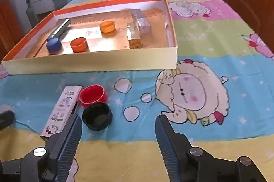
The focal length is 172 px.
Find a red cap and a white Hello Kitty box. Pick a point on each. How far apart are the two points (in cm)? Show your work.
Red cap: at (93, 95), depth: about 19.7 cm
White Hello Kitty box: at (61, 113), depth: about 17.9 cm
Gap in the image plane: about 3.8 cm
Depth gap = 19.7 - 17.9 = 1.8 cm
Distance = sqrt(gap in the image plane^2 + depth gap^2) = sqrt(3.8^2 + 1.8^2) = 4.2 cm
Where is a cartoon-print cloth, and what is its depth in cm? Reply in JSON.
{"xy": [207, 100], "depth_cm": 16.7}
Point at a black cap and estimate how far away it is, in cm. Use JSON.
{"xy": [97, 116], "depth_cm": 17.5}
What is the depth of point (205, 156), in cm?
6.9
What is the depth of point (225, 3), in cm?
37.0
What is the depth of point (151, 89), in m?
0.20
